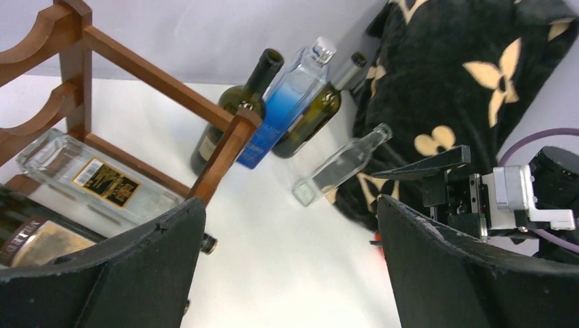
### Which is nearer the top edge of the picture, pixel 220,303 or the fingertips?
the fingertips

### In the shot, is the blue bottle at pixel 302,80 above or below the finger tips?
above

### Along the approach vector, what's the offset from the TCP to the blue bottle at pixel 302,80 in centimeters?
29.6 cm

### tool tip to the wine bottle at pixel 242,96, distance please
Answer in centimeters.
30.6 cm

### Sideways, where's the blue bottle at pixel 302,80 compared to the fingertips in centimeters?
right by 1.7 cm

